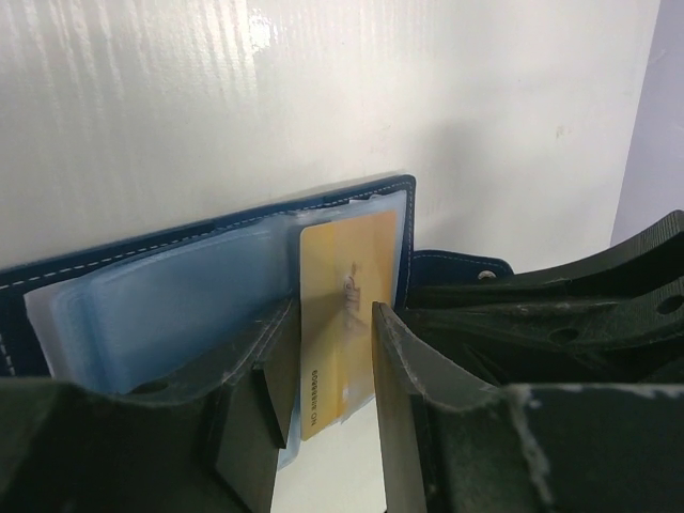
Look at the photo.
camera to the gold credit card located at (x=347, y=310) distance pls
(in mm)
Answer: Roughly 164 mm
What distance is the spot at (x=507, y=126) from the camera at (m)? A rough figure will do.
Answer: Roughly 0.26 m
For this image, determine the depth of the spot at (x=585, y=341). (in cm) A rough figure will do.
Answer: Roughly 14 cm
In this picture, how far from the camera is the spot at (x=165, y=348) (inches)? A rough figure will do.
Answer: Roughly 5 in
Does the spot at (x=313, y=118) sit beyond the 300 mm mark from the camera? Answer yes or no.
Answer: No
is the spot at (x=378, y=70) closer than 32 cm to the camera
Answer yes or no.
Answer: Yes
